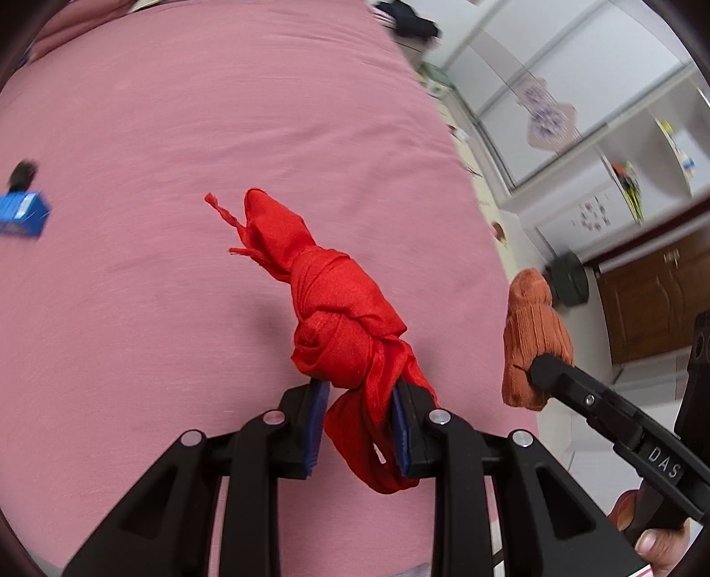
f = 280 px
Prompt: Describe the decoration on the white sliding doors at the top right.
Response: They have a pattern of round, flower-like shapes.

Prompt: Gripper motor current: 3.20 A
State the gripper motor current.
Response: 3.20 A

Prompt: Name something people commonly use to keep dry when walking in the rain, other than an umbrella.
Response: A raincoat.

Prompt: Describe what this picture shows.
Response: A black gripper holds a knotted piece of fabric over a bed with a pink sheet, with a white cabinet and a brown door in the background.

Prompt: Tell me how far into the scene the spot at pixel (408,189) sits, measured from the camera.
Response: 0.408 meters

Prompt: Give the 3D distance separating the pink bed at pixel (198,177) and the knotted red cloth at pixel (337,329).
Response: 0.316 meters

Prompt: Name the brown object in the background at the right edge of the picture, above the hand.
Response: It is a wooden door.

